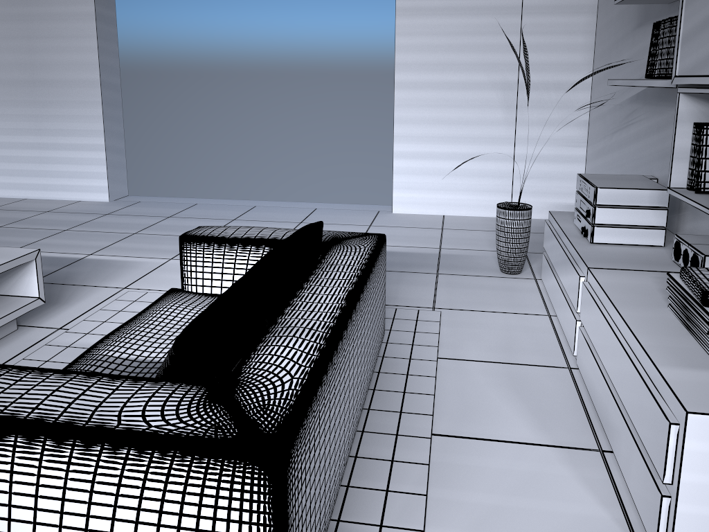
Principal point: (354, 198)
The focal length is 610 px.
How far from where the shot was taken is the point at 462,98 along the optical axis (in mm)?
5339

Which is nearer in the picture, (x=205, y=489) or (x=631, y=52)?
(x=205, y=489)

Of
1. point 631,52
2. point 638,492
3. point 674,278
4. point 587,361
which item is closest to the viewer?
point 638,492

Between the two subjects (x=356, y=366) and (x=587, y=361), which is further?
(x=587, y=361)

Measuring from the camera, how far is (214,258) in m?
2.61

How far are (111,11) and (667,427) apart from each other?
19.7 ft

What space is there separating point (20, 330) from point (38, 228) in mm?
2278

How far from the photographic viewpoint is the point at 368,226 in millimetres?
5138

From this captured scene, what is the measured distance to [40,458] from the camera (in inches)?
47.3

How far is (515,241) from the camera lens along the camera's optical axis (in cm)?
376

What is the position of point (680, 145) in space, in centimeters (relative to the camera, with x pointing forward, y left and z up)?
(235, -126, 20)

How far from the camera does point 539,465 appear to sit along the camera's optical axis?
1.96 meters

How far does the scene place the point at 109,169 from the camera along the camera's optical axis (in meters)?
6.07

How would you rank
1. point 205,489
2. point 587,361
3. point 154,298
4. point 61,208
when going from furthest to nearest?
point 61,208, point 154,298, point 587,361, point 205,489

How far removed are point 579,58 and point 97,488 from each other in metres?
4.92

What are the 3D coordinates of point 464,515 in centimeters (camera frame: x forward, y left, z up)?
(173, -31, -90)

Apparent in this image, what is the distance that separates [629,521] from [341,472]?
0.82 meters

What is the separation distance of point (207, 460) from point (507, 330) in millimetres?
2140

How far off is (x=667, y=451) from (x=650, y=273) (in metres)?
1.11

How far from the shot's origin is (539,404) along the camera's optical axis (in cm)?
233

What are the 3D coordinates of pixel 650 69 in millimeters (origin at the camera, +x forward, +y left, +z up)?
(2861, -1388, 602)

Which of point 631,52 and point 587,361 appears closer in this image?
point 587,361

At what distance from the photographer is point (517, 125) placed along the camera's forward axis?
5304mm
